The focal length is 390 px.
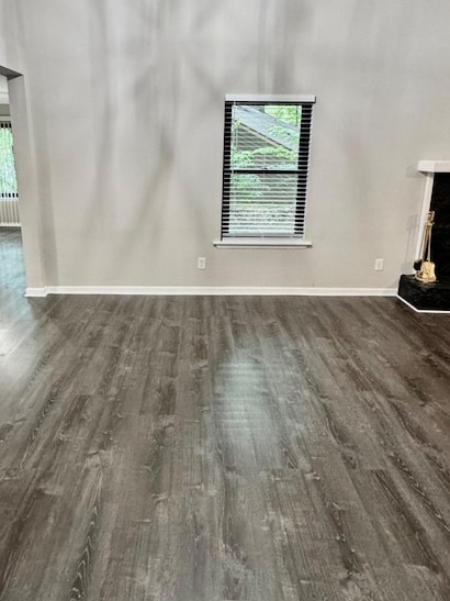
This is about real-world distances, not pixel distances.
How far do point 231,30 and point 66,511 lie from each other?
3879 mm

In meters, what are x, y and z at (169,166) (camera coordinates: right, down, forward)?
(-0.57, -1.39, 3.74)

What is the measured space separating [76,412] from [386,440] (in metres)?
1.80

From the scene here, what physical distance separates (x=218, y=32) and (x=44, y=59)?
5.58 feet

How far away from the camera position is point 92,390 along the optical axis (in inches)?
102

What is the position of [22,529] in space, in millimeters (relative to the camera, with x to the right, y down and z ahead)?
(-860, 937, 1710)

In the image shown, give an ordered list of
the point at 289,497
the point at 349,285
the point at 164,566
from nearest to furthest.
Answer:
1. the point at 164,566
2. the point at 289,497
3. the point at 349,285

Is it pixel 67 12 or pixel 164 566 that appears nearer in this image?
pixel 164 566

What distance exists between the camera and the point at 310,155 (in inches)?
150

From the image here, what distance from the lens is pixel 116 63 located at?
3345 millimetres

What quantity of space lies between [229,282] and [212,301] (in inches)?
12.6

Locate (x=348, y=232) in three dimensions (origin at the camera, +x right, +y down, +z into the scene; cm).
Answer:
(129, -76, 414)

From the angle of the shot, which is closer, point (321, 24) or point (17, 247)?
point (321, 24)

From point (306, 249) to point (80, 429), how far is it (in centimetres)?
288

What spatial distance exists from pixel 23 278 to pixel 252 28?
12.6 feet

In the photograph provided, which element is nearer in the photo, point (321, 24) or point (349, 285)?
point (321, 24)

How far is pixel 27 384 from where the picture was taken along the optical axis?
264 centimetres

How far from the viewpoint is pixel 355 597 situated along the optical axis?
5.23 feet

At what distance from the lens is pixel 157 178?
12.4ft

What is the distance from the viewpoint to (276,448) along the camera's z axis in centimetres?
223

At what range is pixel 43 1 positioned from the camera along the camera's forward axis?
3091 millimetres

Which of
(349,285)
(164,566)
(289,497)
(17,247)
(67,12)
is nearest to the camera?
(164,566)

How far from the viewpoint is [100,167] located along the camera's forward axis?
3687 mm
